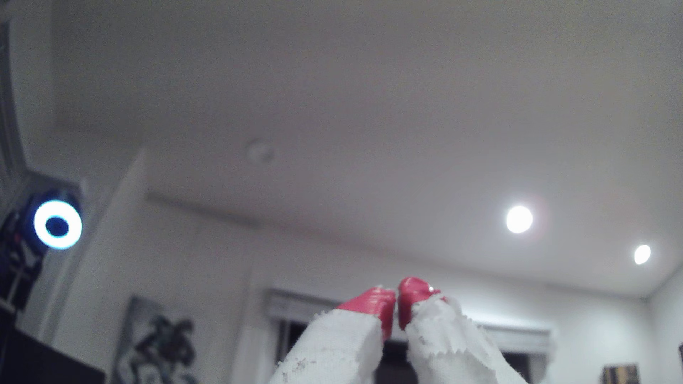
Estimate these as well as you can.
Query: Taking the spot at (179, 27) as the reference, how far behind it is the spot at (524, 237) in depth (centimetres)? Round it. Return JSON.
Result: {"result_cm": 40}
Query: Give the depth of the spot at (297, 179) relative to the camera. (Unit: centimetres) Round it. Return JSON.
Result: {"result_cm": 155}
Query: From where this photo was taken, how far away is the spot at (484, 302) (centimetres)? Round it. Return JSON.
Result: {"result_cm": 165}
